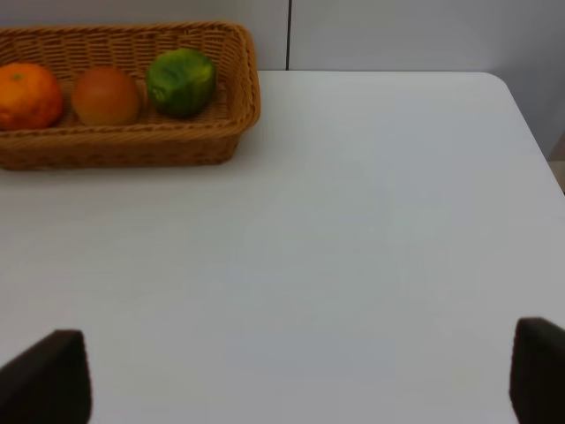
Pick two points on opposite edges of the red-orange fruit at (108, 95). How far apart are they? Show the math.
Physical span: about 6.4 cm
Opposite edges: (71, 95), (139, 95)
Span in pixels = 139 - 71 = 68 px
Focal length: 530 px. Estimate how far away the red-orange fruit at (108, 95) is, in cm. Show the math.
Distance from the camera = focal length * physical span / span in pixels = 530 * 6.4 / 68 = 49.9 cm
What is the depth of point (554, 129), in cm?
70.7
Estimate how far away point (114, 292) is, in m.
0.432
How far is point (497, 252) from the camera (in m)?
0.470
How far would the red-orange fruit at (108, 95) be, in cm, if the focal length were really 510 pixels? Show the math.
Distance from the camera = focal length * physical span / span in pixels = 510 * 6.4 / 68 = 48.0 cm
